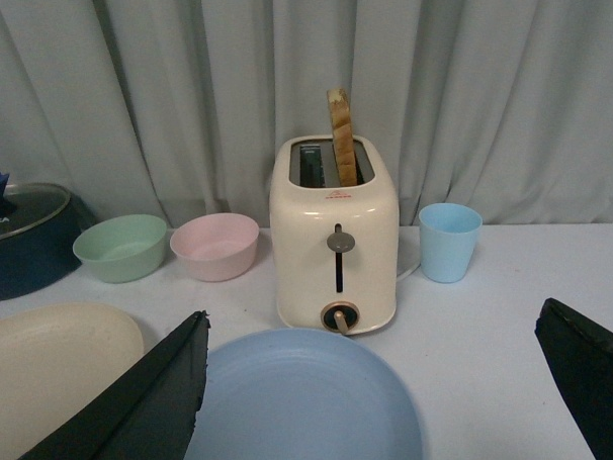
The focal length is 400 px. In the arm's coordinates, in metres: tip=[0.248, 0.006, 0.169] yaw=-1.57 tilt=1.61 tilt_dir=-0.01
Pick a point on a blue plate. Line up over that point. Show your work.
Blue plate: at (304, 401)
Where the gripper would land: below the image
Gap right in the image ~ -0.032 m
Gap up in the image ~ 0.169 m
Image right, in the arm's axes = (cos(yaw), sin(yaw)) = (cos(-1.57), sin(-1.57)) = (0.001, -1.000)
Image up, in the arm's axes = (-sin(yaw), cos(yaw)) = (1.000, 0.001)
Move = gap right * image right + gap up * image up = -0.032 * (0.001, -1.000) + 0.169 * (1.000, 0.001) = (0.169, 0.032) m
Goal = tip + move = (0.248, 0.006) + (0.169, 0.032) = (0.417, 0.038) m
Distance to move = sqrt(0.169**2 + 0.032**2) = 0.172 m
Lined up before moving (within 0.02 m)? 0.172 >= 0.02, so no
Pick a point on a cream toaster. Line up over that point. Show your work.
Cream toaster: at (334, 239)
Where the gripper would land: below the image
Gap right in the image ~ -0.002 m
Gap up in the image ~ 0.228 m
Image right, in the arm's axes = (cos(yaw), sin(yaw)) = (cos(-1.57), sin(-1.57)) = (0.001, -1.000)
Image up, in the arm's axes = (-sin(yaw), cos(yaw)) = (1.000, 0.001)
Move = gap right * image right + gap up * image up = -0.002 * (0.001, -1.000) + 0.228 * (1.000, 0.001) = (0.228, 0.002) m
Goal = tip + move = (0.248, 0.006) + (0.228, 0.002) = (0.476, 0.008) m
Distance to move = sqrt(0.228**2 + 0.002**2) = 0.228 m
Lined up before moving (within 0.02 m)? 0.228 >= 0.02, so no
